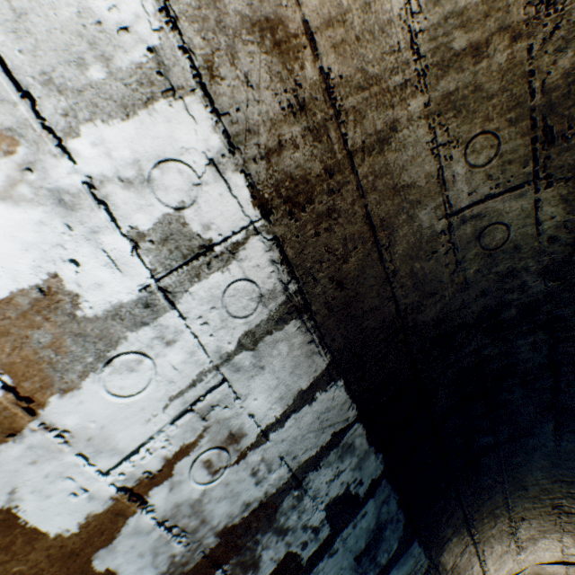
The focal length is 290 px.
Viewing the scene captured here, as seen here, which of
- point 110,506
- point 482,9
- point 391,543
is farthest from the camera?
point 391,543

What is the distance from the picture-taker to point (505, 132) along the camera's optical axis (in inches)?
38.2

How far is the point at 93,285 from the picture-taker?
2.01ft

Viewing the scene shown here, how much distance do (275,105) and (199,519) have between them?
117cm

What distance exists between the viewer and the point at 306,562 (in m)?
1.10

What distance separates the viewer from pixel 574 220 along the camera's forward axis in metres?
1.07

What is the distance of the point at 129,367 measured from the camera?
673mm

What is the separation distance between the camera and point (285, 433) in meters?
0.95

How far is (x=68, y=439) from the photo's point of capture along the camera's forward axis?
0.63 meters

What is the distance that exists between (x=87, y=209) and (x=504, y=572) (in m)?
3.58

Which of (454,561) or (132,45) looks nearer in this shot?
(132,45)

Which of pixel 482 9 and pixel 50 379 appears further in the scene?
pixel 482 9

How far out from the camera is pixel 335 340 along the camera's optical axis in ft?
3.29

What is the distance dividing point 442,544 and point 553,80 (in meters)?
2.31

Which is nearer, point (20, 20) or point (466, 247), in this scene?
point (20, 20)

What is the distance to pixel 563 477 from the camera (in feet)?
5.83

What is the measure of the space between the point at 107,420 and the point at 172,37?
86cm

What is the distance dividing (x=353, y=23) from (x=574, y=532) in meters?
3.31

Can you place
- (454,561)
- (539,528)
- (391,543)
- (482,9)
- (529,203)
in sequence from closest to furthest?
1. (482,9)
2. (529,203)
3. (391,543)
4. (454,561)
5. (539,528)

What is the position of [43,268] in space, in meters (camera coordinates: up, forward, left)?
(0.04, 0.56, 0.48)

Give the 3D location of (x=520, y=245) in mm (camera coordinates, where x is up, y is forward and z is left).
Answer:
(166, 1144, -927)

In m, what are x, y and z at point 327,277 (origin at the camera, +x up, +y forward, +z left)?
(0.03, 0.94, -0.13)

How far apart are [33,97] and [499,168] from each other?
1.32 m
